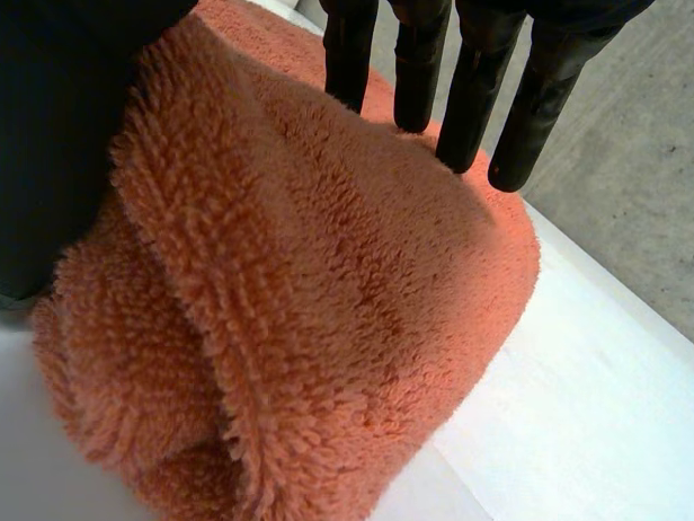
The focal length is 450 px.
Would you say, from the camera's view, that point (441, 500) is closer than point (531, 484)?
Yes

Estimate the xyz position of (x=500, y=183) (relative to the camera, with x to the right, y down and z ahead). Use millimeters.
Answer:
(47, -24, 138)

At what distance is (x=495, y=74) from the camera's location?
0.12m

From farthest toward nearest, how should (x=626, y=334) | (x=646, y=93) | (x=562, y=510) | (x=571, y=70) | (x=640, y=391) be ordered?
(x=646, y=93) > (x=626, y=334) > (x=640, y=391) > (x=562, y=510) > (x=571, y=70)

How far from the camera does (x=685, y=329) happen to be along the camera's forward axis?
21.04 inches

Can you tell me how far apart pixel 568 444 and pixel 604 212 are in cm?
49.0

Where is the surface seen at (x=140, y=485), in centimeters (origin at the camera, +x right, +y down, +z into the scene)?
(-3.6, 3.9, 7.6)

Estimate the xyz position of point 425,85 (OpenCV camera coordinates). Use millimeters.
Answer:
(25, -57, 143)

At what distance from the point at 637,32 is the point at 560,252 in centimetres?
30.8

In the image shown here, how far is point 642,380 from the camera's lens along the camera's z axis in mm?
288

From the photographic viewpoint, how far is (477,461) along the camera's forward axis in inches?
5.38

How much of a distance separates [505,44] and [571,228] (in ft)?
1.82

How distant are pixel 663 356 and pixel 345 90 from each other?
1.222ft

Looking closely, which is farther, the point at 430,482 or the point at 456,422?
the point at 456,422

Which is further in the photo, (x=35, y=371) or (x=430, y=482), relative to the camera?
(x=430, y=482)

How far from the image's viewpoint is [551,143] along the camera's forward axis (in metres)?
0.61

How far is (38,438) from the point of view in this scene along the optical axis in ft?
0.24

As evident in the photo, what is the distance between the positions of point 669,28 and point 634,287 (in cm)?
30.9

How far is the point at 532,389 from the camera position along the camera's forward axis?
193 mm

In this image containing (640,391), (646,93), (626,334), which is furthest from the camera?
(646,93)

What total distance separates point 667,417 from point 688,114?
16.66 inches

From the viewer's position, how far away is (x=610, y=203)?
57.2cm

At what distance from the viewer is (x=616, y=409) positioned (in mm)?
228
